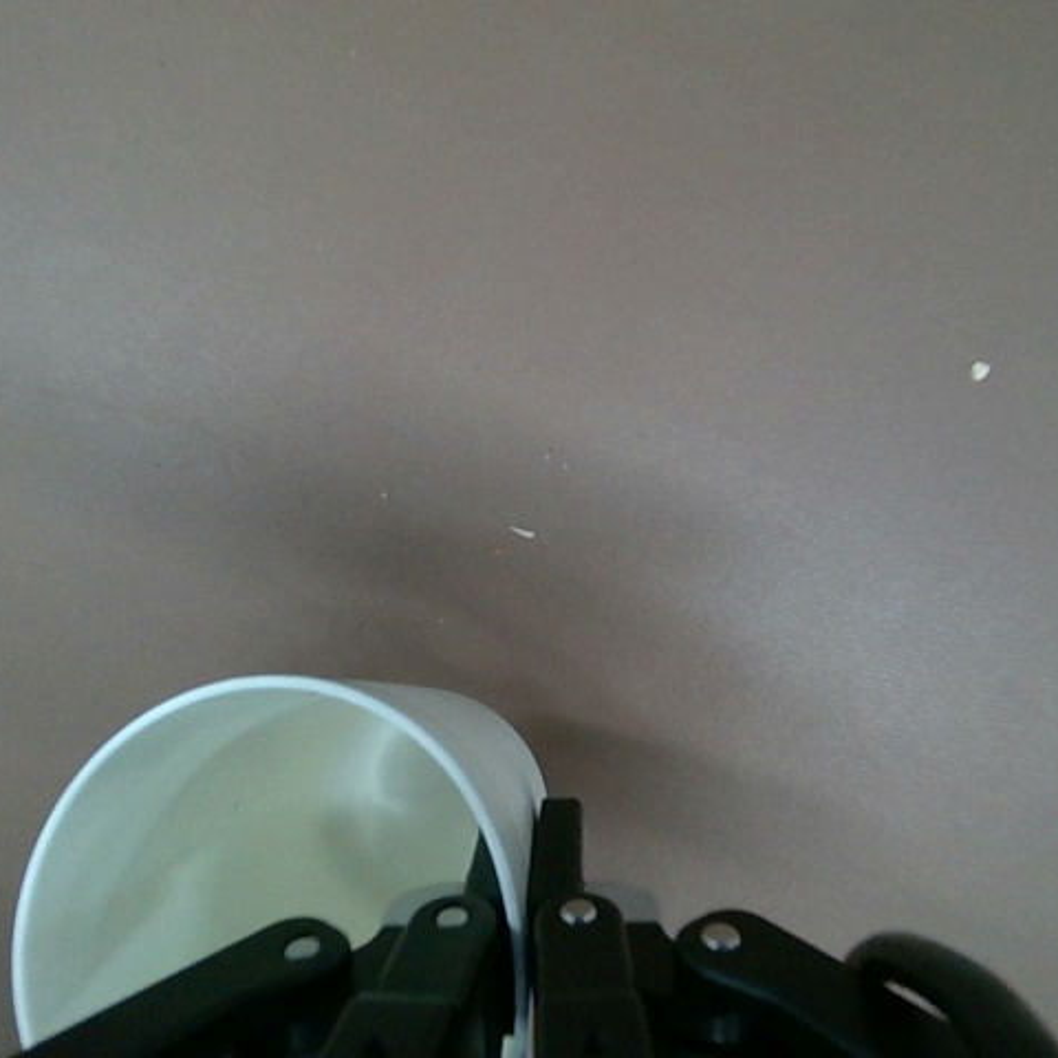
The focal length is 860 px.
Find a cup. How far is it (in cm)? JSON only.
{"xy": [258, 803], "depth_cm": 18.3}
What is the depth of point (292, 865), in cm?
18.9
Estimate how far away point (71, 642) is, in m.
0.232
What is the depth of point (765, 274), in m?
0.227
